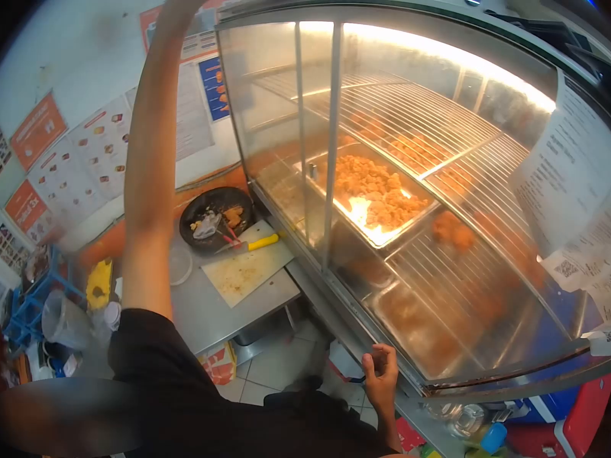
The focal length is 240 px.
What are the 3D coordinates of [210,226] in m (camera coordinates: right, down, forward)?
(-0.411, -0.015, 0.954)

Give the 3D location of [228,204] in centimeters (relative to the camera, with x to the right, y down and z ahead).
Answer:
(-37.8, -12.4, 110.7)

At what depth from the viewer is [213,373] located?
3.941 feet

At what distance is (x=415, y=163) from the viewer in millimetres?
665

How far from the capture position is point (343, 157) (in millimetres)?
667

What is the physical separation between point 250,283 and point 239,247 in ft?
0.539

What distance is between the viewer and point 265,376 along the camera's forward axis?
1.330 m

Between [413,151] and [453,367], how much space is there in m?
0.654

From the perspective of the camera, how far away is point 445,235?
496 mm

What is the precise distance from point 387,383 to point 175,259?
933 millimetres

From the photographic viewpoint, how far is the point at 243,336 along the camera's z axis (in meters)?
1.362

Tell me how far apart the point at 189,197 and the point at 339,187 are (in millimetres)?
886

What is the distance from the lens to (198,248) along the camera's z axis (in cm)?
95.5

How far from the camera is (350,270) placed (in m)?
0.755

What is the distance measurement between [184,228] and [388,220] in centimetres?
89.4

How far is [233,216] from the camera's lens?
102.3 centimetres

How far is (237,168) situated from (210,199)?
21.5 cm

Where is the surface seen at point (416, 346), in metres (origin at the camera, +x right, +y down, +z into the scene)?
(0.291, 0.310, 0.513)
